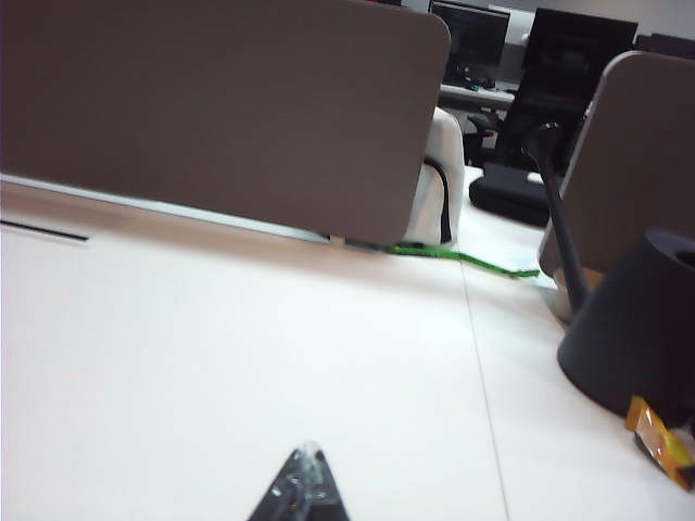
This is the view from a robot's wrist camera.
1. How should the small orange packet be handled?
Grasp it gently by its sides.
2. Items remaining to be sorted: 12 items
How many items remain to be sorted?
12 items
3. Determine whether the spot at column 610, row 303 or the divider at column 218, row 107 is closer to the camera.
the spot at column 610, row 303
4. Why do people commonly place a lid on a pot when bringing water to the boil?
A lid traps heat, so the water boils sooner and less energy is used.
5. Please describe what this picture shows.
The picture shows a white desk surface in an office, with grey-brown partition panels, a dark tapered object and a small orange wrapper on the right, and a monitor and a chair in the background.
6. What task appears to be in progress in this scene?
No specific task is evident, as the gripper is merely positioned over a mostly empty desk.
